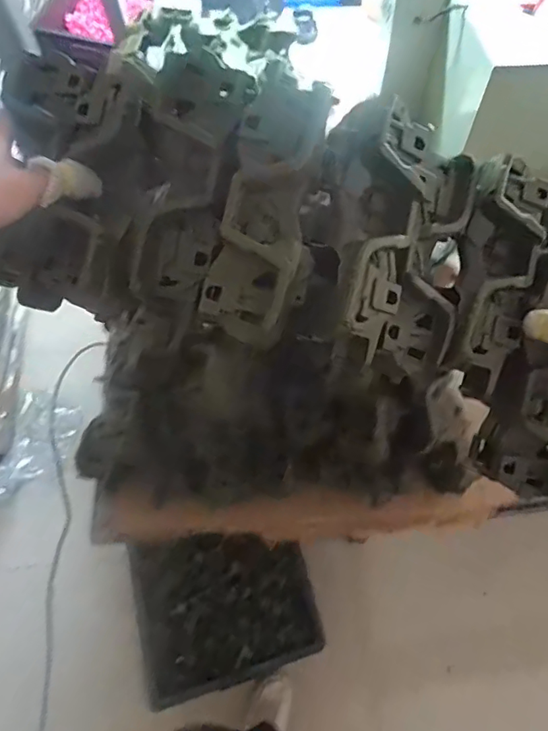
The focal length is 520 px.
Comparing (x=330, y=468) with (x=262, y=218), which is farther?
(x=330, y=468)

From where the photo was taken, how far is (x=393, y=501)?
0.630 metres

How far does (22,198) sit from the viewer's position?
0.334m

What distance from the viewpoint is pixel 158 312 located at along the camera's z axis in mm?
547

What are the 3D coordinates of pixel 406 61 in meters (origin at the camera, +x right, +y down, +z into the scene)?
(0.228, -0.524, 0.845)

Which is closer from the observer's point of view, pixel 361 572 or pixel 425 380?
pixel 425 380

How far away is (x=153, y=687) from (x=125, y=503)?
620 mm

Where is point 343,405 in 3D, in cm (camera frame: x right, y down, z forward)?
(7.4, 4.2, 55.3)

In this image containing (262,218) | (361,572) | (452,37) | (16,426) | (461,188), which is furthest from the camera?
(16,426)

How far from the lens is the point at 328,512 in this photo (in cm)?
64.8

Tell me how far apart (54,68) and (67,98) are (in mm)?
28

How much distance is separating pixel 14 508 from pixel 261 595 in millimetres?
665

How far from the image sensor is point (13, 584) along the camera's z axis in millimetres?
1344

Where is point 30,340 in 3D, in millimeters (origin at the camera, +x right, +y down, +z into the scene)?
(-704, -77, 1551)

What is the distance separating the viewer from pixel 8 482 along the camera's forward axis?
1367 mm

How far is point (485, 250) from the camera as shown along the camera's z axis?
1.279 feet

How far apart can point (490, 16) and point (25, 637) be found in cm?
159.2

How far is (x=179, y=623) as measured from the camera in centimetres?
112.8

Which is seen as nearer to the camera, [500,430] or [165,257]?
[165,257]

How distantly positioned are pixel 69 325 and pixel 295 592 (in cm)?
100.9

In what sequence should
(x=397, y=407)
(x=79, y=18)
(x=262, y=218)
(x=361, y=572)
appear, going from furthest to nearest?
(x=79, y=18)
(x=361, y=572)
(x=397, y=407)
(x=262, y=218)

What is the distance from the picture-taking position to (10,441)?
4.953ft

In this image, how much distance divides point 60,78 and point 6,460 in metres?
1.241
